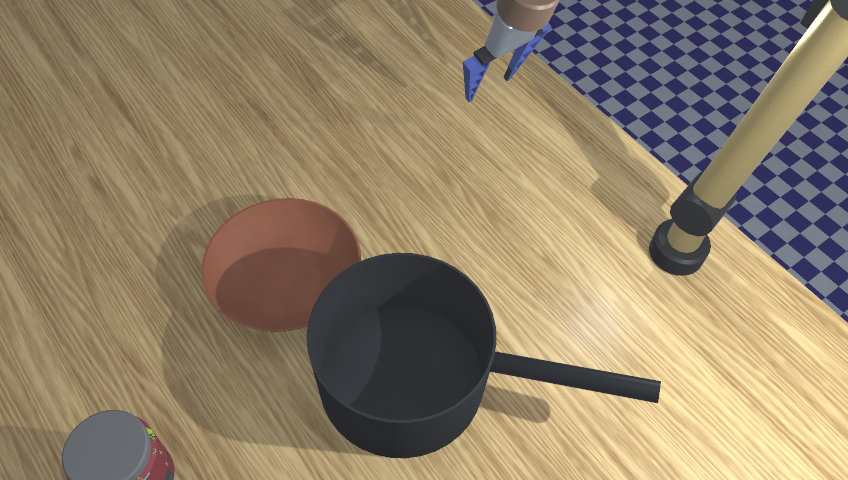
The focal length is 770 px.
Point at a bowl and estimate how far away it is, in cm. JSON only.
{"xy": [276, 262], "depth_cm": 98.2}
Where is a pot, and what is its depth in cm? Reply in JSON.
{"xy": [420, 355], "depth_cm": 91.4}
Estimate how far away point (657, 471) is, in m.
0.847
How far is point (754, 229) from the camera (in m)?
1.899
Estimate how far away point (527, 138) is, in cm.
111.9
